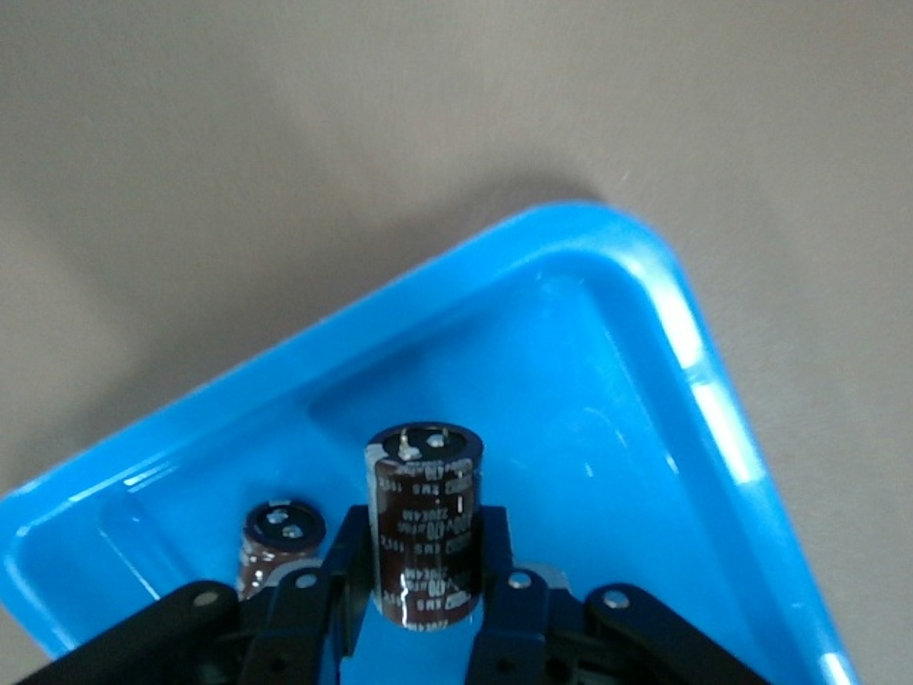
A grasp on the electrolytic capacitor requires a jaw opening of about three centimetres.
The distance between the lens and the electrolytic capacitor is fourteen centimetres.
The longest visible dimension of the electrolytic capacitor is five centimetres.
